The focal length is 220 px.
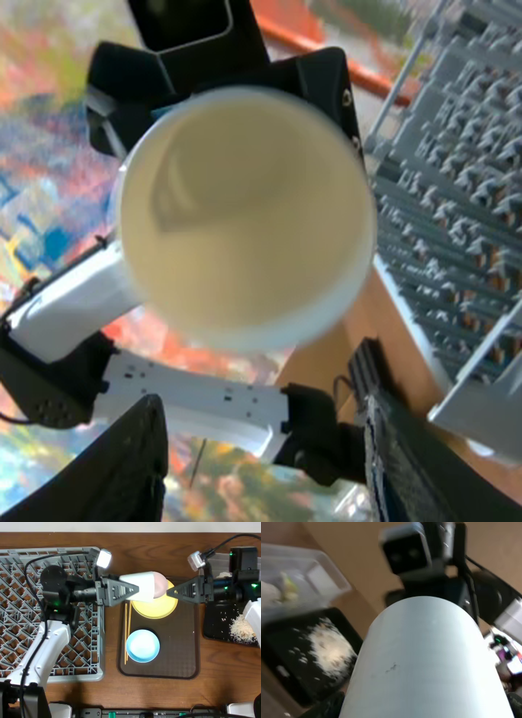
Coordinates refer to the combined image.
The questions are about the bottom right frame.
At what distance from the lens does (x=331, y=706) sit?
0.283 ft

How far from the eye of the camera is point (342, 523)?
0.908 metres

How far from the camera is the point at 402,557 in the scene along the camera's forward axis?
0.219m

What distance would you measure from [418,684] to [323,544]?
0.979m

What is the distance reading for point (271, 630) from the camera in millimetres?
479

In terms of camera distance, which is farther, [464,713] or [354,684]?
[354,684]

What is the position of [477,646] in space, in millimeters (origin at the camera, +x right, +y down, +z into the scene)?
(37, 12, 91)

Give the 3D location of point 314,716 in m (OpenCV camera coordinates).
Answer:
(-0.025, 0.032, 0.077)

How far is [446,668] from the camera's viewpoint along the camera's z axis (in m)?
0.072

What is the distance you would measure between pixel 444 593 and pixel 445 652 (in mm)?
146

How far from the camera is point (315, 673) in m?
0.513

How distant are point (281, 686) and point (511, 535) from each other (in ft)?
2.824

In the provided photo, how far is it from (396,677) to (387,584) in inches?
34.72

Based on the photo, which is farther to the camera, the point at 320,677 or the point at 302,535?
the point at 302,535

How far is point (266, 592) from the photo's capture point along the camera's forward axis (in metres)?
0.482

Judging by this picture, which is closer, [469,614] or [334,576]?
[469,614]

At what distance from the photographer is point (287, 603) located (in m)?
0.517
